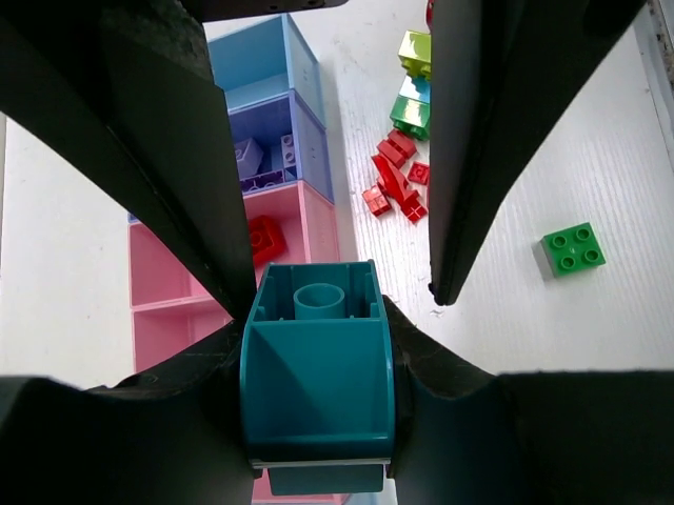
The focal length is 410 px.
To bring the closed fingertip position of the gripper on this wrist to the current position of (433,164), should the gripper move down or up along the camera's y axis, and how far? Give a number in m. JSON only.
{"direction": "up", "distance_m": 0.040}

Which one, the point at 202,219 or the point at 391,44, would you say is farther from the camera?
the point at 391,44

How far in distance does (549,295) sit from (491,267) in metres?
0.046

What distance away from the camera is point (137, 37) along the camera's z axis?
0.070 m

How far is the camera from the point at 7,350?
47.5 cm

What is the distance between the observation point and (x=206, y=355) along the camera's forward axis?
0.090 meters

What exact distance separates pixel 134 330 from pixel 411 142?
0.277 m

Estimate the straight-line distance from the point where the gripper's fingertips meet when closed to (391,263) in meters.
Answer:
0.206

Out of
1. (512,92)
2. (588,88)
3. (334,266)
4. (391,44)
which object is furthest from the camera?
(391,44)

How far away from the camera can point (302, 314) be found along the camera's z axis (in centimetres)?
10.3

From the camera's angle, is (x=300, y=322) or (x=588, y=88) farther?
(x=588, y=88)

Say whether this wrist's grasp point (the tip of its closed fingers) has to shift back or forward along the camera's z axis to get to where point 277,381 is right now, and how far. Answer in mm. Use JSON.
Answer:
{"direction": "back", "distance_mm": 60}

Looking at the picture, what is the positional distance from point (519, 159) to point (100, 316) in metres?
0.476

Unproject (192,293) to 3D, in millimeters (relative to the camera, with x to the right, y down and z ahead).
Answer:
(-145, 34, 404)

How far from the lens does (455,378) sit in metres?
0.074

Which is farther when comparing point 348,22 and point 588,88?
point 348,22

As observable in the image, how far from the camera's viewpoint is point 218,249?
0.323ft

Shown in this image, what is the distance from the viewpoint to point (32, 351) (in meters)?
0.463

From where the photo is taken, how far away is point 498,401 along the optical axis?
3.6 centimetres

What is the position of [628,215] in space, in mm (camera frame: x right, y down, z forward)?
(211, -32, 299)

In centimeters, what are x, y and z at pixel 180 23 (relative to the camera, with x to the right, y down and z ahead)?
(-3.5, -5.1, 8.9)

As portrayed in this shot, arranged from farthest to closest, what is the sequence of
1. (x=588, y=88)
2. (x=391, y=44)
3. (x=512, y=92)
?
(x=391, y=44) > (x=588, y=88) > (x=512, y=92)

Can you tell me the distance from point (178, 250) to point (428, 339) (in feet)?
0.201

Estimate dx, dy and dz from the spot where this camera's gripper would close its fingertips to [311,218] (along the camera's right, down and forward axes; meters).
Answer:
(-0.016, -0.046, 0.158)

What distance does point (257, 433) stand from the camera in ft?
0.283

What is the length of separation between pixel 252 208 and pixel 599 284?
0.899 feet

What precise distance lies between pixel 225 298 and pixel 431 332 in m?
0.252
